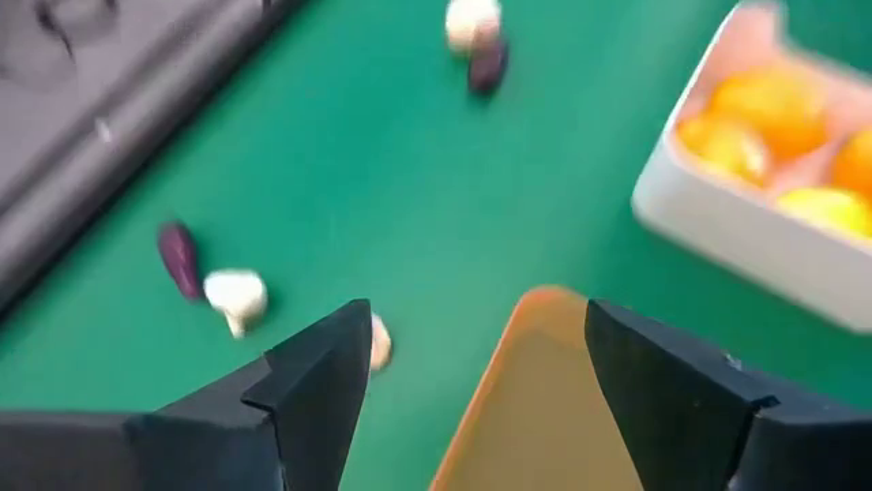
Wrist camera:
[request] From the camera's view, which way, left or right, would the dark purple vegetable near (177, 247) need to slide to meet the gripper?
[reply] Right.
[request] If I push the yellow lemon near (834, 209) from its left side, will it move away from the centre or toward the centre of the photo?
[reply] Away from the centre.
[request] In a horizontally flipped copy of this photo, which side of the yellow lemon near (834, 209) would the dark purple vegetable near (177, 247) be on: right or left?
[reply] Right.
